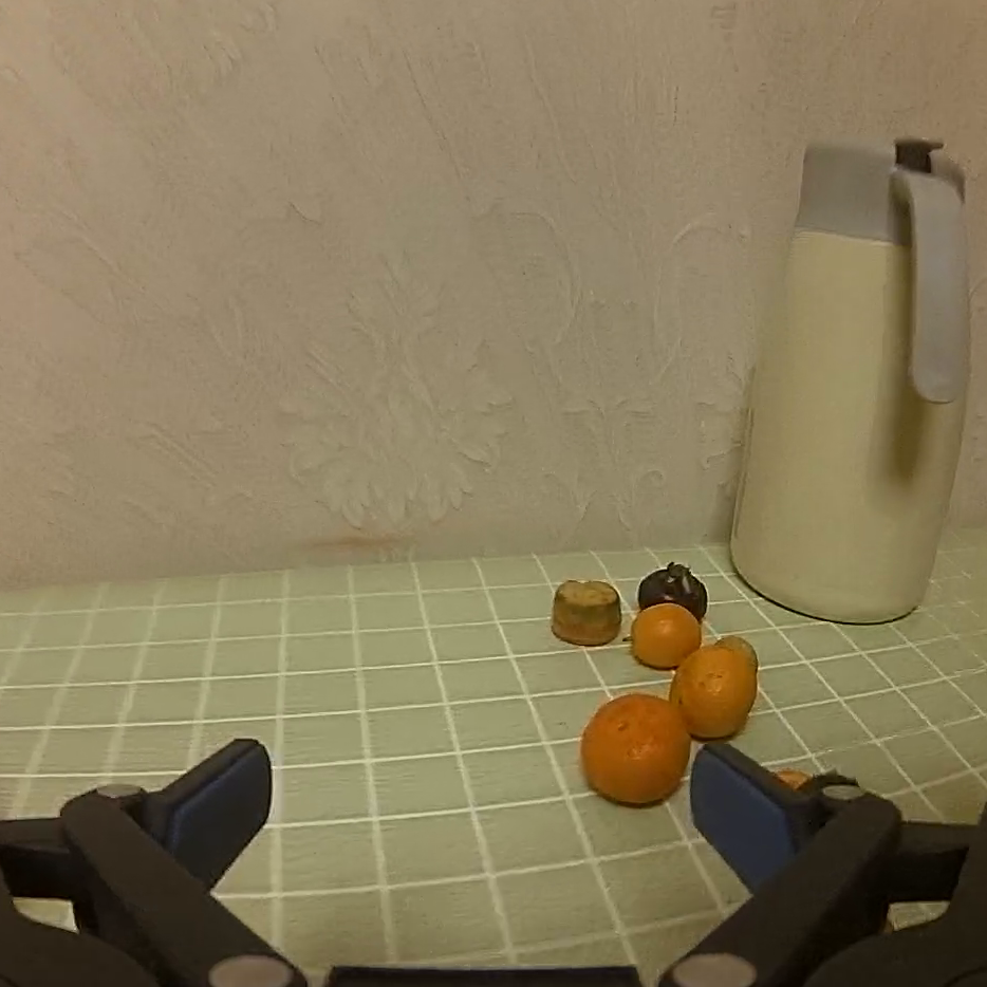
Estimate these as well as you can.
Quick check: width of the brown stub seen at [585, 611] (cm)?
3.6 cm.
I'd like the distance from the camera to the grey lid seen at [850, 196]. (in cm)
34.2 cm.
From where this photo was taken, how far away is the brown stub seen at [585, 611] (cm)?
38.9 cm.
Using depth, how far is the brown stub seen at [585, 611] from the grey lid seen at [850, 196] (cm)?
25.6 cm.
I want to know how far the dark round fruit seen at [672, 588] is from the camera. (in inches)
16.2 in.
